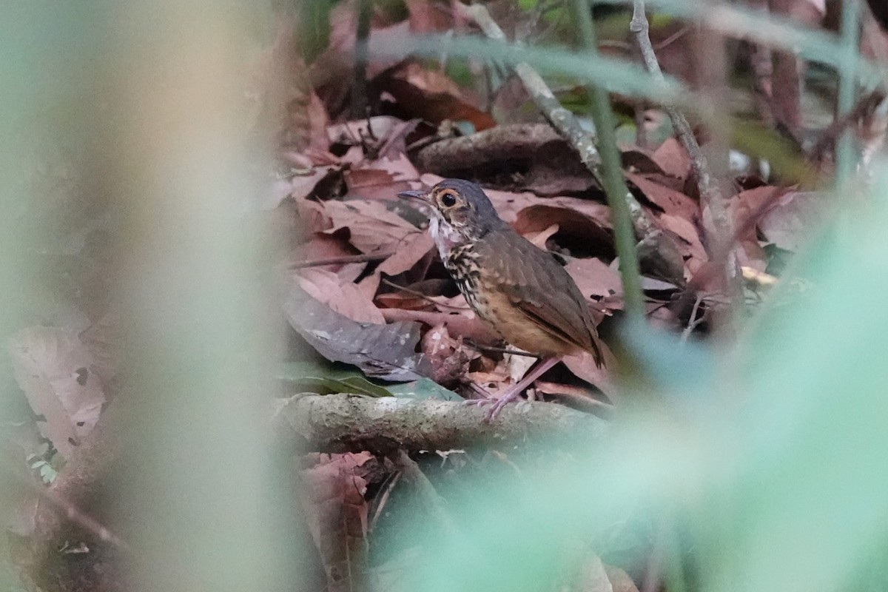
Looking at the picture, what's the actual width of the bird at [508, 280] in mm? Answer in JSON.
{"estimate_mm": 54}

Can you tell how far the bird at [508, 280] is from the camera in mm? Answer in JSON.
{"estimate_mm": 759}

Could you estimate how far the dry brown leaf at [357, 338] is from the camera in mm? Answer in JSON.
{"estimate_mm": 774}

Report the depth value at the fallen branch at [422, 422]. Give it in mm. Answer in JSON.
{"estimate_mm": 618}

